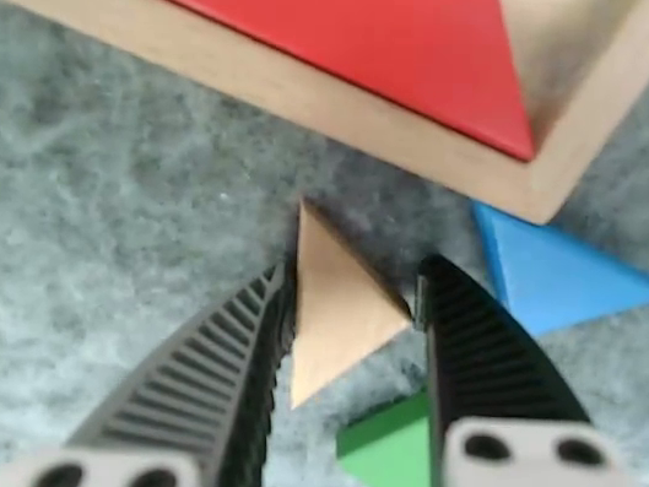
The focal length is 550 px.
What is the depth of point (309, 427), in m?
0.143
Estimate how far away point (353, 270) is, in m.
0.112
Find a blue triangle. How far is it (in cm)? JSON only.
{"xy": [556, 274], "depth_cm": 11.2}
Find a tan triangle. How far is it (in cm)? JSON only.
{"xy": [336, 317], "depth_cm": 11.4}
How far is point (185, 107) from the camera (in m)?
0.100
